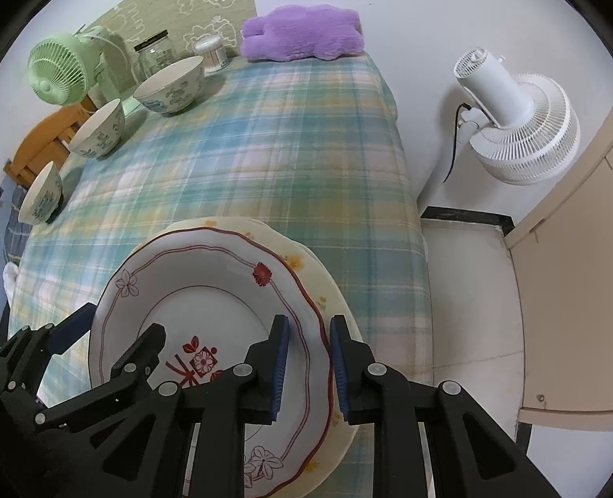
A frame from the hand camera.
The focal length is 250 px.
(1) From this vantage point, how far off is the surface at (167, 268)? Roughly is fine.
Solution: 15cm.
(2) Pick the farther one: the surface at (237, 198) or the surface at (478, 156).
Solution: The surface at (478, 156).
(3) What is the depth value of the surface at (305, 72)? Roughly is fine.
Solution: 33cm.
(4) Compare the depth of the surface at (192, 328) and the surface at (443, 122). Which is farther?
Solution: The surface at (443, 122).
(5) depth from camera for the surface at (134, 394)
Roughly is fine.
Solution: 8cm.
